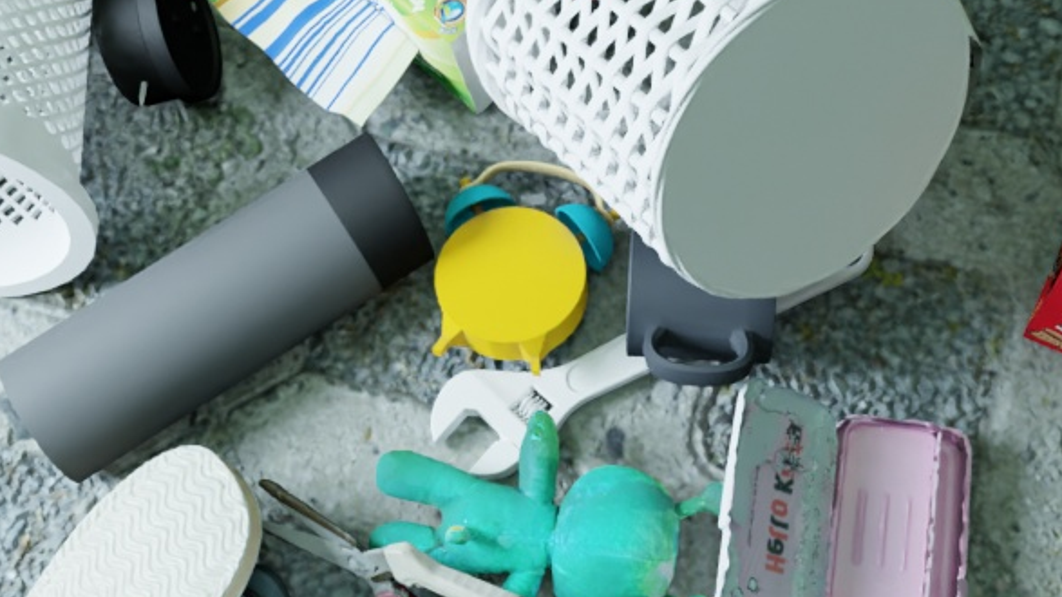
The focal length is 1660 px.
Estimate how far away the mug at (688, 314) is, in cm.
88.6
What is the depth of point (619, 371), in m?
0.93
